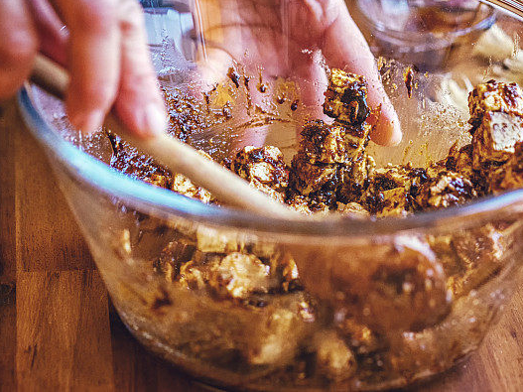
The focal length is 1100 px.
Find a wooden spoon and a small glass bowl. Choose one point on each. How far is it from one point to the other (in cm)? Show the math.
Wooden spoon: pixel (322, 270), depth: about 45.8 cm
Small glass bowl: pixel (415, 18), depth: about 63.4 cm
Offset in the image plane: about 13.4 cm
Depth offset = 63.4 - 45.8 = 17.6 cm
Distance = sqrt(offset in the image plane^2 + depth offset^2) = sqrt(13.4^2 + 17.6^2) = 22.1 cm
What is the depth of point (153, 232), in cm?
52.1
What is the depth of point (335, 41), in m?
0.605
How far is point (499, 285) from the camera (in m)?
0.491
